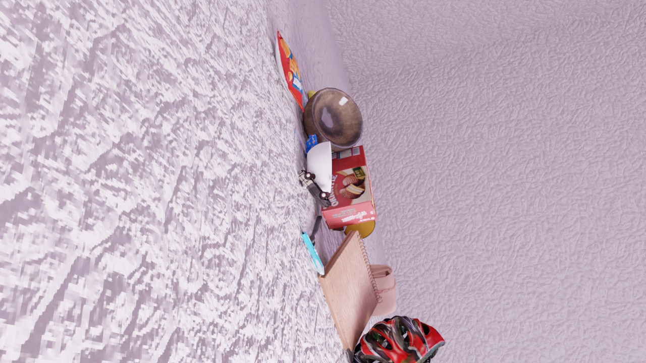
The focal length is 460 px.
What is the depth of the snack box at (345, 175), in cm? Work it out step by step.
Endpoints: (348, 148), (348, 225)
Real span ≈ 18.3 cm
Span in the image = 225 − 148 = 77 px
Depth = focal length × real span ÷ span in the image = 460 × 18.3 ÷ 77 = 109.3 cm
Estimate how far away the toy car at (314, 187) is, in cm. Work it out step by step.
Endpoints: (300, 170), (329, 206)
Real span ≈ 9.4 cm
Span in the image = √((329 − 300)² + (206 − 170)²) = 46 px
Depth = focal length × real span ÷ span in the image = 460 × 9.4 ÷ 46 = 94.0 cm
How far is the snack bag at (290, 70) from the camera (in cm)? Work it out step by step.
Endpoints: (277, 31), (301, 110)
Real span ≈ 18.3 cm
Span in the image = √((301 − 277)² + (110 − 31)²) = 83 px
Depth = focal length × real span ÷ span in the image = 460 × 18.3 ÷ 83 = 101.4 cm
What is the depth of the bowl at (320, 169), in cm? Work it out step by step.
Endpoints: (323, 142), (323, 191)
Real span ≈ 10.9 cm
Span in the image = 191 − 142 = 49 px
Depth = focal length × real span ÷ span in the image = 460 × 10.9 ÷ 49 = 102.3 cm
